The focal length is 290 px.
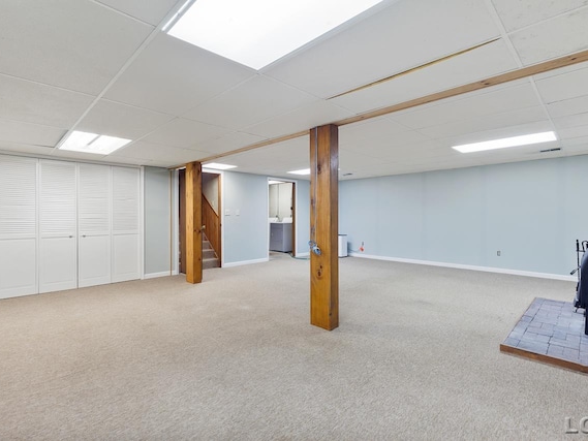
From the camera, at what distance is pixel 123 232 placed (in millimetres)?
5561

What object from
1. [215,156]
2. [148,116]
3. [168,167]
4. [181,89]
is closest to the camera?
[181,89]

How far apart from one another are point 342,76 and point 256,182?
5.60 m

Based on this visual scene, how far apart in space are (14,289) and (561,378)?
21.7 ft

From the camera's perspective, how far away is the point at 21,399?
2.04 m

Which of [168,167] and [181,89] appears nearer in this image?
[181,89]

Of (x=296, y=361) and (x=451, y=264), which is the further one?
(x=451, y=264)

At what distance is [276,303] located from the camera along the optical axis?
4.10 m

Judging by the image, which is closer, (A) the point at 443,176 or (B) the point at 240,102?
(B) the point at 240,102

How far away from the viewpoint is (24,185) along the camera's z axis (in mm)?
4654

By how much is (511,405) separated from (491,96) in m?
2.36

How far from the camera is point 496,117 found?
297 cm

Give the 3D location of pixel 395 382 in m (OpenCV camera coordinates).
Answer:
(0.74, 1.18, 2.12)

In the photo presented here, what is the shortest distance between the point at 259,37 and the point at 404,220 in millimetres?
6531

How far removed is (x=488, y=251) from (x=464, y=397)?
16.6 feet

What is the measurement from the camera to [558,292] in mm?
4314

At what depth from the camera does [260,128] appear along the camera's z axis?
3.30 metres

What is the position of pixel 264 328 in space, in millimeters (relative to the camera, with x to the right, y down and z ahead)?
(-316, 1164, 3182)

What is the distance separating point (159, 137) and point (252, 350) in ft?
8.96

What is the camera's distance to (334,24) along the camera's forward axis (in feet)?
4.88

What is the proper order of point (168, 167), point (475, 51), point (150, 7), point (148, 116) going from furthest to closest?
point (168, 167) > point (148, 116) > point (475, 51) > point (150, 7)

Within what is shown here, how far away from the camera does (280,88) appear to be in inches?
88.9

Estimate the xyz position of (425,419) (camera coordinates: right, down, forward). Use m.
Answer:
(0.79, 1.19, 1.73)
